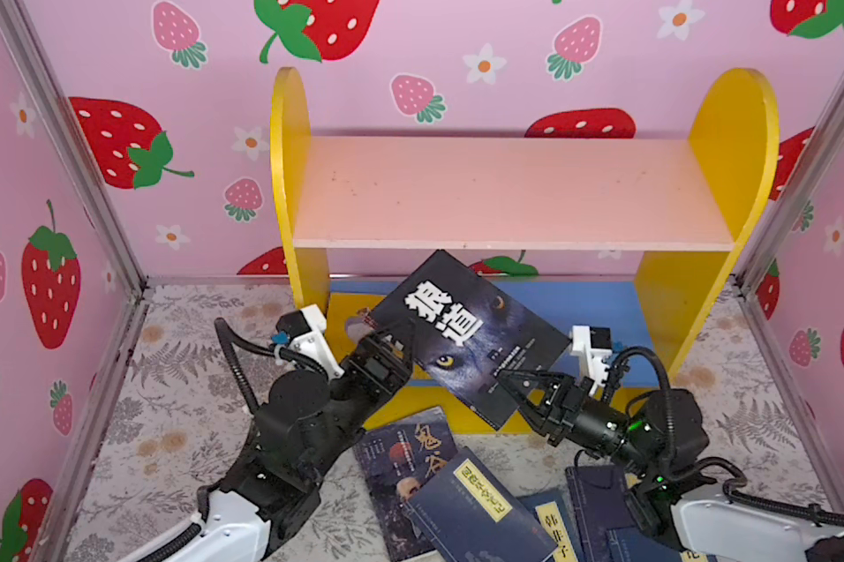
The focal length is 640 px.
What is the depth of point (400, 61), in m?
0.959
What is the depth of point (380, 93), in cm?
100.4
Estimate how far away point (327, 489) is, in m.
0.964
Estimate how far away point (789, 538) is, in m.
0.524
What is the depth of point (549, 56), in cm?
95.2
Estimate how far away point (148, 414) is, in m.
1.051
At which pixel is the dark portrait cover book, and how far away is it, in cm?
(395, 460), 97.8 cm
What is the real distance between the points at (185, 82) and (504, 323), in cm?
59.7
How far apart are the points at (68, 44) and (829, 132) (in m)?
1.164
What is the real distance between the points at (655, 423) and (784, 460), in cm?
49.3
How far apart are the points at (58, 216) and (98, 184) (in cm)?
10.4
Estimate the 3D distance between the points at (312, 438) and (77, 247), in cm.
70.9
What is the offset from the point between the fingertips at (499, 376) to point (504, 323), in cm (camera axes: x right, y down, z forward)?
1.0, -6.5, 2.7
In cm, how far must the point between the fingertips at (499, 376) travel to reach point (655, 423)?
19.4
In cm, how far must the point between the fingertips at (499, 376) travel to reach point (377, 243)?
21.7
